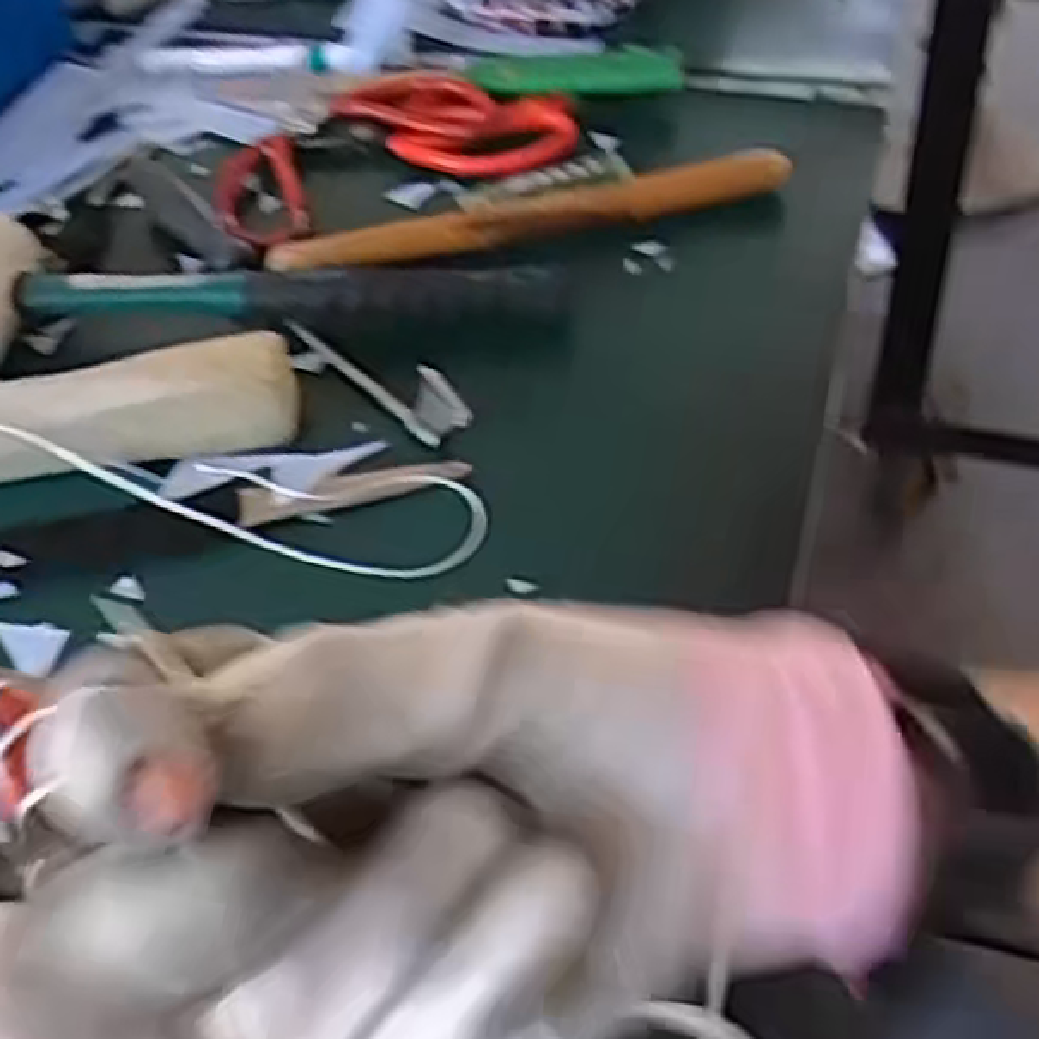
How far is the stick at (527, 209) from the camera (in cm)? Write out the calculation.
Edge pixels: (269, 269), (792, 170)
Physical size ~ 25.3 cm
Size in the image = sqrt((792 - 269)**2 + (269 - 170)**2) = 532 px
Focal length ~ 1220 px
Distance = focal length * physical size / size in the image = 1220 * 25.3 / 532 = 58.0 cm
